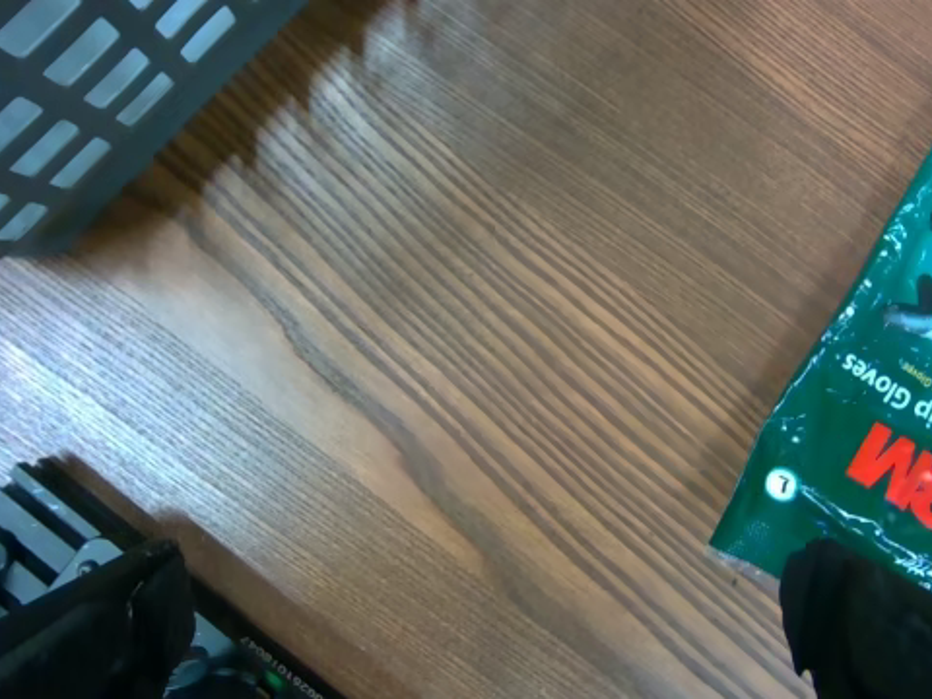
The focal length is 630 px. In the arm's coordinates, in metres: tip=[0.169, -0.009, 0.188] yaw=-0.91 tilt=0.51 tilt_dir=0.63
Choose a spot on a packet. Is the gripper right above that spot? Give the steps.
Packet: pixel (929, 435)
Spot straight below the gripper: (487, 445)
Gap right in the picture ≈ 0.202 m
Gap up in the picture ≈ 0.007 m
Picture right, in the arm's axes = (cos(yaw), sin(yaw)) = (cos(-0.91), sin(-0.91)) = (0.614, -0.790)
Picture up, in the arm's axes = (-sin(yaw), cos(yaw)) = (0.790, 0.614)
Move = gap right × picture right + gap up × picture up = 0.202 × (0.614, -0.790) + 0.007 × (0.790, 0.614) = (0.130, -0.155) m
New position = tip + move = (0.169, -0.009) + (0.130, -0.155) = (0.299, -0.164) m
Distance to move = √(0.130² + (-0.155)²) = 0.202 m
Lined up (within 0.02 m)? 0.202 ≥ 0.02, so no
